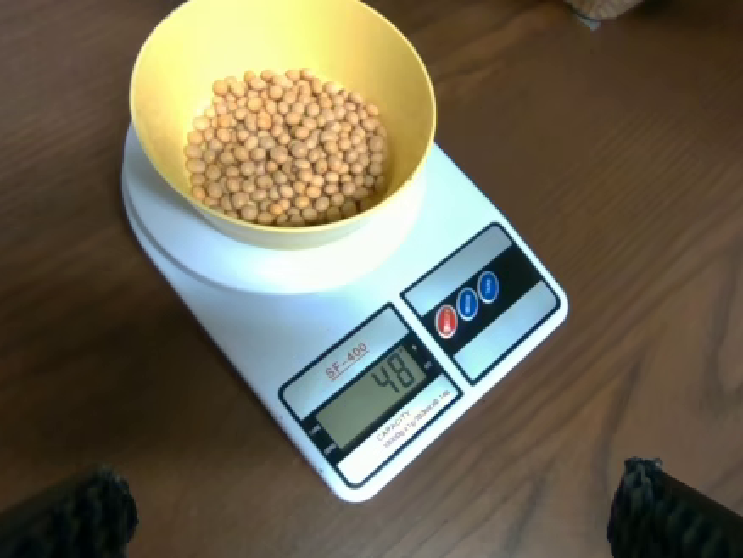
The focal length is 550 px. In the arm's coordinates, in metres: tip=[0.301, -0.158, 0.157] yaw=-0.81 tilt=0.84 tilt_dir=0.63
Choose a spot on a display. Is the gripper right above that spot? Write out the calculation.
Display: at (394, 379)
Spot straight below the gripper: (323, 515)
Offset right in the picture ≈ 0.030 m
Offset up in the picture ≈ 0.059 m
Picture right, in the arm's axes = (cos(yaw), sin(yaw)) = (cos(-0.81), sin(-0.81)) = (0.689, -0.724)
Picture up, in the arm's axes = (-sin(yaw), cos(yaw)) = (0.724, 0.689)
Move = offset right · picture right + offset up · picture up = 0.030 · (0.689, -0.724) + 0.059 · (0.724, 0.689) = (0.063, 0.019) m
Goal = tip + move = (0.301, -0.158) + (0.063, 0.019) = (0.364, -0.139) m
Length of the move = √(0.063² + 0.019²) = 0.066 m
Lined up (within 0.02 m)? 0.066 ≥ 0.02, so no
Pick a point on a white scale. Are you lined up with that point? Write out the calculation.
White scale: at (370, 328)
Spot straight below the gripper: (323, 515)
Offset right in the picture ≈ 0.017 m
Offset up in the picture ≈ 0.082 m
Picture right, in the arm's axes = (cos(yaw), sin(yaw)) = (cos(-0.81), sin(-0.81)) = (0.689, -0.724)
Picture up, in the arm's axes = (-sin(yaw), cos(yaw)) = (0.724, 0.689)
Move = offset right · picture right + offset up · picture up = 0.017 · (0.689, -0.724) + 0.082 · (0.724, 0.689) = (0.071, 0.044) m
Goal = tip + move = (0.301, -0.158) + (0.071, 0.044) = (0.372, -0.114) m
Length of the move = √(0.071² + 0.044²) = 0.084 m
Lined up (within 0.02 m)? 0.084 ≥ 0.02, so no
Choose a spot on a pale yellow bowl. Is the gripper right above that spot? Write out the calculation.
Pale yellow bowl: at (221, 39)
Spot straight below the gripper: (323, 515)
Offset right in the picture ≈ -0.057 m
Offset up in the picture ≈ 0.195 m
Picture right, in the arm's axes = (cos(yaw), sin(yaw)) = (cos(-0.81), sin(-0.81)) = (0.689, -0.724)
Picture up, in the arm's axes = (-sin(yaw), cos(yaw)) = (0.724, 0.689)
Move = offset right · picture right + offset up · picture up = -0.057 · (0.689, -0.724) + 0.195 · (0.724, 0.689) = (0.102, 0.176) m
Goal = tip + move = (0.301, -0.158) + (0.102, 0.176) = (0.403, 0.018) m
Length of the move = √(0.102² + 0.176²) = 0.203 m
Lined up (within 0.02 m)? 0.203 ≥ 0.02, so no
